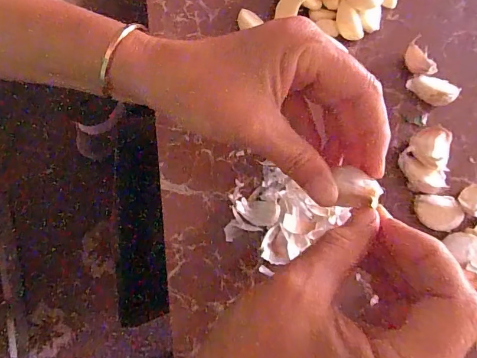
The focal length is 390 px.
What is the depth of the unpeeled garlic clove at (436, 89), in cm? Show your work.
Endpoints: (410, 78), (453, 101)
Actual size ≈ 3.8 cm
Apparent size = √((453 − 410)² + (101 − 78)²) = 49 px
Distance from the camera = focal length × actual size / apparent size = 390 × 3.8 / 49 = 30.2 cm
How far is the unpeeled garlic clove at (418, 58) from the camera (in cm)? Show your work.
Endpoints: (412, 39), (433, 74)
Actual size ≈ 3.2 cm
Apparent size = √((433 − 412)² + (74 − 39)²) = 41 px
Distance from the camera = focal length × actual size / apparent size = 390 × 3.2 / 41 = 30.4 cm
